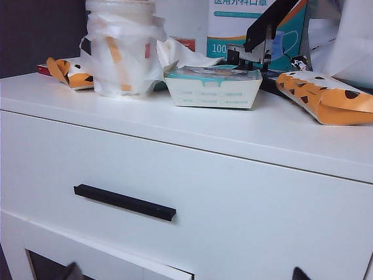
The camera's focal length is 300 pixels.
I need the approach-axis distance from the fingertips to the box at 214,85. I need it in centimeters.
30.4 centimeters
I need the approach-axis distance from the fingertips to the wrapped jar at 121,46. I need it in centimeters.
34.1 centimeters
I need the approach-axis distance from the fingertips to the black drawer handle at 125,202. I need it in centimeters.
23.2 centimeters
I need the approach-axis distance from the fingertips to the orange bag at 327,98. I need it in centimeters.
25.4 centimeters
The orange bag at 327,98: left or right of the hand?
right
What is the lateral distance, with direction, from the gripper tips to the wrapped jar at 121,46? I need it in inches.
4.6 inches left
